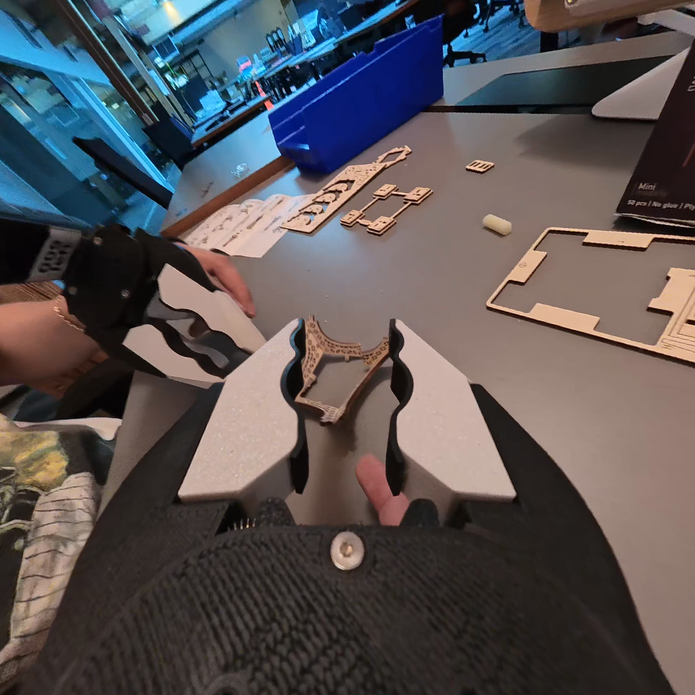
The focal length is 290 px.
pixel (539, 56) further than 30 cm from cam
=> yes
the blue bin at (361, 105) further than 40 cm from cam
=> yes
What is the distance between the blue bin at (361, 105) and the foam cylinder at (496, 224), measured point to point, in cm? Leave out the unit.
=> 39.2
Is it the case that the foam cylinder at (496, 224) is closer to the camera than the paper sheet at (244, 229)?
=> yes
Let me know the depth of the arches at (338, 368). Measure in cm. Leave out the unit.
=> 22.4
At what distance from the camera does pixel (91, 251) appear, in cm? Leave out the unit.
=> 20.5
